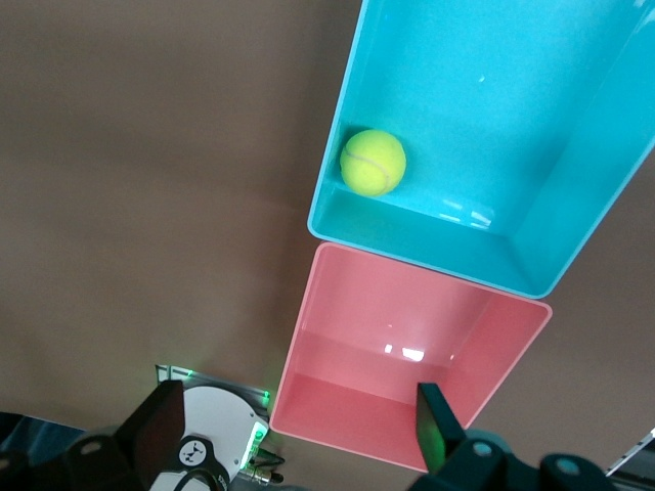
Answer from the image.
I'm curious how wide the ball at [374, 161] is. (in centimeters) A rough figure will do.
Approximately 6 centimeters

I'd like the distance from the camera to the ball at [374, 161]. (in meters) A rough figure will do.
Approximately 0.37 meters

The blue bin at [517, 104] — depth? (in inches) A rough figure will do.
Approximately 15 inches

